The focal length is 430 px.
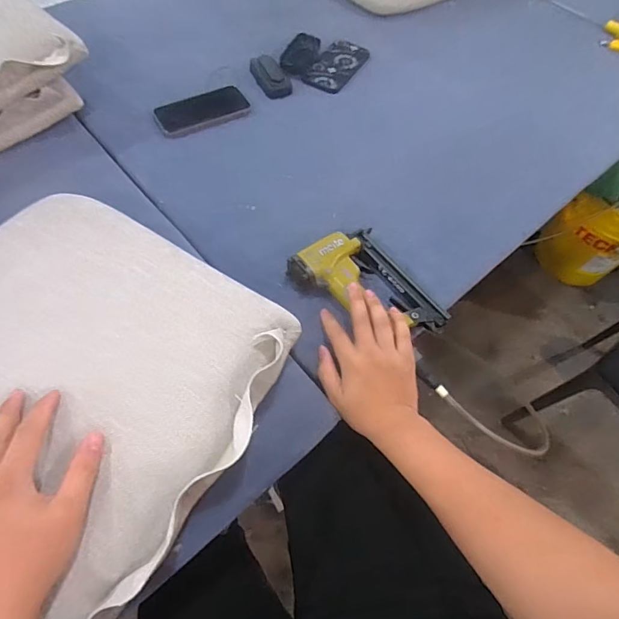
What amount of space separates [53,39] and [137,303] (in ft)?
1.528

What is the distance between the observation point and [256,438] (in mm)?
486

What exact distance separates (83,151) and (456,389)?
1.218 meters

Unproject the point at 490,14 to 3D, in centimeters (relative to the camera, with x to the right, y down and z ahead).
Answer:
(45.6, -74.2, 107.3)

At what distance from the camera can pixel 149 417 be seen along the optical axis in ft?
1.368

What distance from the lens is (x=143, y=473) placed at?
397 mm

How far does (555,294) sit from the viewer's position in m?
1.665

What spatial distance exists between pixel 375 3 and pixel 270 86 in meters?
0.402

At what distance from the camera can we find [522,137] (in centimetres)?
79.4

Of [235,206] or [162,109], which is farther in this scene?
[162,109]

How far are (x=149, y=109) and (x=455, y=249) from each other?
587mm

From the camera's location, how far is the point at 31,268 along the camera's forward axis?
47.8 cm

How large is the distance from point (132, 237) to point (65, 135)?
1.164 feet

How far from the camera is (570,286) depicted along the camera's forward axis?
1.635 meters

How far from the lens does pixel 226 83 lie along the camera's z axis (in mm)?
827

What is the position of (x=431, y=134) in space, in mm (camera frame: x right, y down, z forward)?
(223, -319, 780)

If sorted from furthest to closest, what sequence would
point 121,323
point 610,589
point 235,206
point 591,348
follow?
1. point 591,348
2. point 235,206
3. point 121,323
4. point 610,589

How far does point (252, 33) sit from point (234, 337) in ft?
2.505

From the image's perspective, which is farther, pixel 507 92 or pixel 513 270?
pixel 513 270

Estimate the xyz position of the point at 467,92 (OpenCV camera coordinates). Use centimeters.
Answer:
(32.5, -44.7, 87.8)

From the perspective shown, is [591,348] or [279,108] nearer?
[279,108]

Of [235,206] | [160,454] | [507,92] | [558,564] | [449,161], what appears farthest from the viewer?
[507,92]

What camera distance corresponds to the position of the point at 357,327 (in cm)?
52.9
